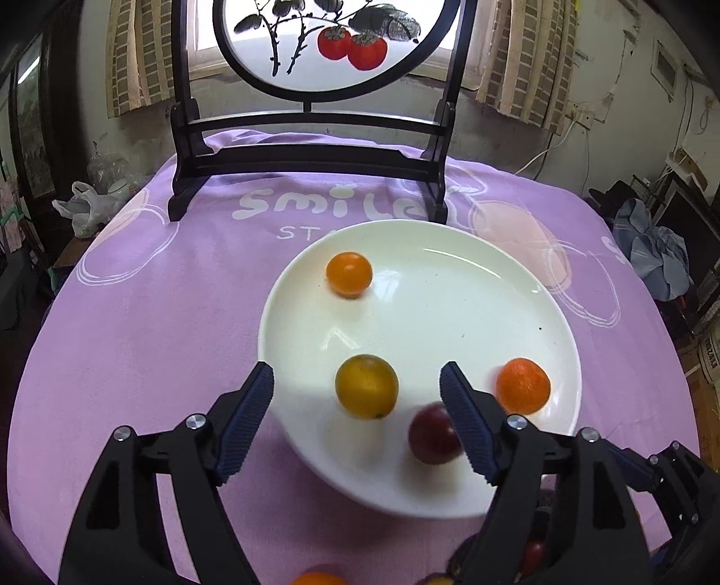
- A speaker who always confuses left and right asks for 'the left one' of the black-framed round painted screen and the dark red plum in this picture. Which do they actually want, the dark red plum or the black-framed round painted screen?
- the dark red plum
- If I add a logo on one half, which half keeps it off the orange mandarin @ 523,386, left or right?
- left
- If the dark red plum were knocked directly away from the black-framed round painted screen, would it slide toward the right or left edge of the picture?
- right
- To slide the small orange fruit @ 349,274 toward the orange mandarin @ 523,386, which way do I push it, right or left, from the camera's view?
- right
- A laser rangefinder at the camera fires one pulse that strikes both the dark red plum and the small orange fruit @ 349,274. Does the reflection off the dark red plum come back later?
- no
